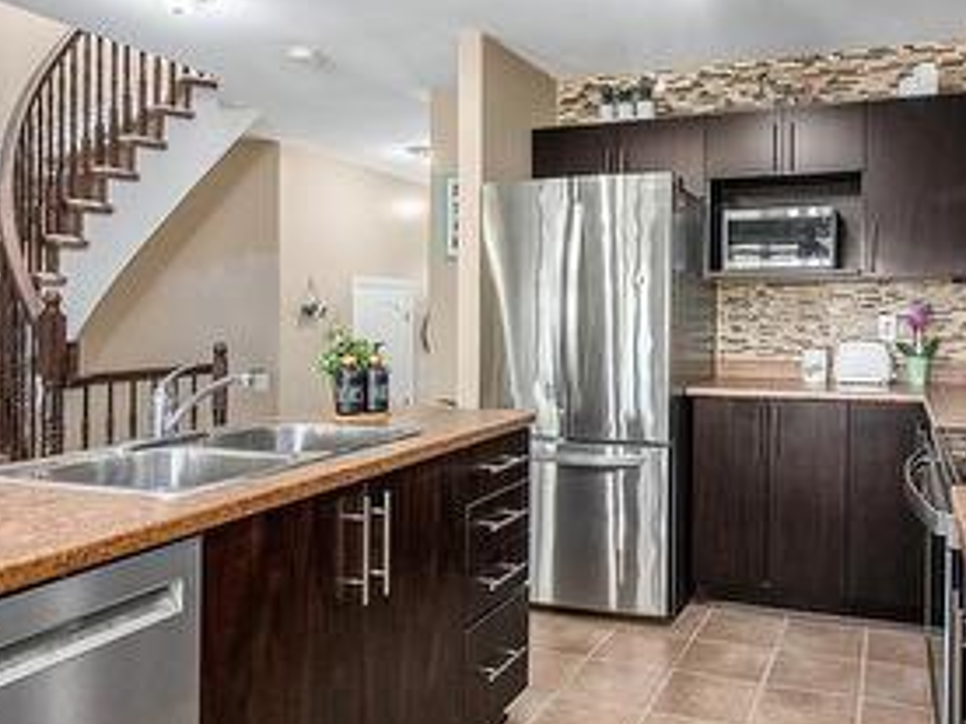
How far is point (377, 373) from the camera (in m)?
2.557
